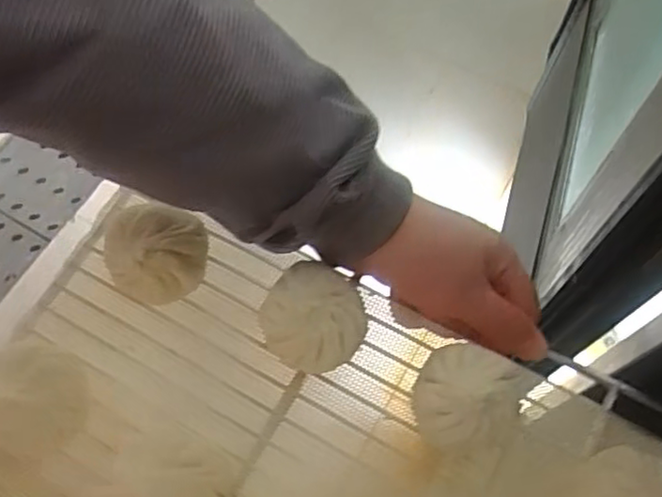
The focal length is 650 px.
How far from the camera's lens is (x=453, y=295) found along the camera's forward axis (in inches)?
12.99

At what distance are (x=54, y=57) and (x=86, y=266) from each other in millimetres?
176

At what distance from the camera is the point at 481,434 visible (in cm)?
30.4

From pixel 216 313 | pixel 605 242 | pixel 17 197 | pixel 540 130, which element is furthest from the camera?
pixel 17 197

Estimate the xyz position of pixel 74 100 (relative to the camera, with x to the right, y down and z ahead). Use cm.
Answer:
(-9.3, -5.4, 23.8)

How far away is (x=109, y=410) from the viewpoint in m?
0.343

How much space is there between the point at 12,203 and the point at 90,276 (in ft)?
2.886

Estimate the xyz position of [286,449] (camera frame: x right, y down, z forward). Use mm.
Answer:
(-32, 145, 470)

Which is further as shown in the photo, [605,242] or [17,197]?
[17,197]

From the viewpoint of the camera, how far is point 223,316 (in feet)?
1.190

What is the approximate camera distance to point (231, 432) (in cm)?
33.7

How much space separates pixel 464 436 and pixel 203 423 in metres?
0.133

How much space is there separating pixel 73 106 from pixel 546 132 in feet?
1.771

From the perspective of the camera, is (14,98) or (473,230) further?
(473,230)

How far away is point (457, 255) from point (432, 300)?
27 mm

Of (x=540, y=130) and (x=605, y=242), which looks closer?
(x=605, y=242)

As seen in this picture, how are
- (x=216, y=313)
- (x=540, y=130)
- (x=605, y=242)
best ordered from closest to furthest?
(x=605, y=242) → (x=216, y=313) → (x=540, y=130)

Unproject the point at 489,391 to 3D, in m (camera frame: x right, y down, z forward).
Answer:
(0.072, 0.065, 0.297)

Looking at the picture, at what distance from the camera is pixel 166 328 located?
0.361 meters

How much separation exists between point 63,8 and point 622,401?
1.015 feet

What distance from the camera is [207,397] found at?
344mm

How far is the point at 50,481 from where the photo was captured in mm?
323

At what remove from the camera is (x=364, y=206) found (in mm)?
300
